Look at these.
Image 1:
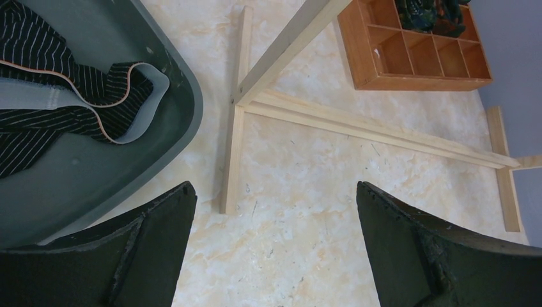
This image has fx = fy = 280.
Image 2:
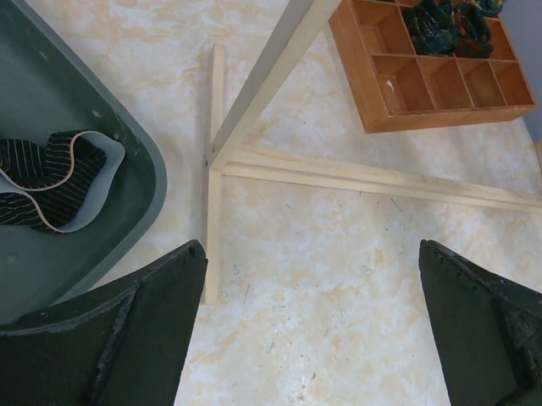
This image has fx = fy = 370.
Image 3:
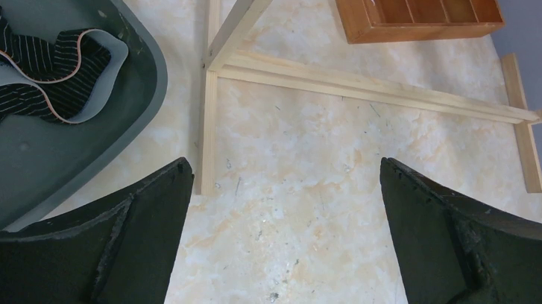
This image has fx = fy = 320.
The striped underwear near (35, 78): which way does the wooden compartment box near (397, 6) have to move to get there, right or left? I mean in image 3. Left.
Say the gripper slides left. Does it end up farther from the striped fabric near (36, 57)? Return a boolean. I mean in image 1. False
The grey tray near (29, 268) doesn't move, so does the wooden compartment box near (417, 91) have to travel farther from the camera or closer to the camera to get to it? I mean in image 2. Closer.
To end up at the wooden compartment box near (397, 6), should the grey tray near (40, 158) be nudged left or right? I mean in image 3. Right.
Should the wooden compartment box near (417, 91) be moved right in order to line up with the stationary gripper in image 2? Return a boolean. False
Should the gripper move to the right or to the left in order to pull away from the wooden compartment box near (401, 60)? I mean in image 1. Left.
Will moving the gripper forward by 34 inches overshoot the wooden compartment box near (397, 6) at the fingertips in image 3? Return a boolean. True
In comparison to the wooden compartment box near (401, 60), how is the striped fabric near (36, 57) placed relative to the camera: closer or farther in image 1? Closer.
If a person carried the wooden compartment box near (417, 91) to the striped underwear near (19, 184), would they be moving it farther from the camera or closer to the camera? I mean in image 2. Closer.
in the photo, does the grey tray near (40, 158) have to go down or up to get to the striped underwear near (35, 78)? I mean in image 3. Up.
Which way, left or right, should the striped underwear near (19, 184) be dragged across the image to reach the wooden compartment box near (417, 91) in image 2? Right.
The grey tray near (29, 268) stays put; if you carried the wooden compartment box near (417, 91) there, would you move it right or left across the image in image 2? Left.
